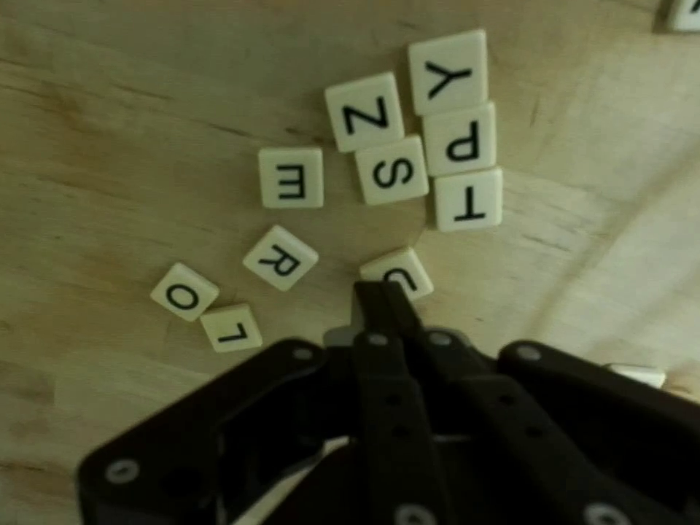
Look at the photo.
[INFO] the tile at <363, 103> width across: 19 millimeters
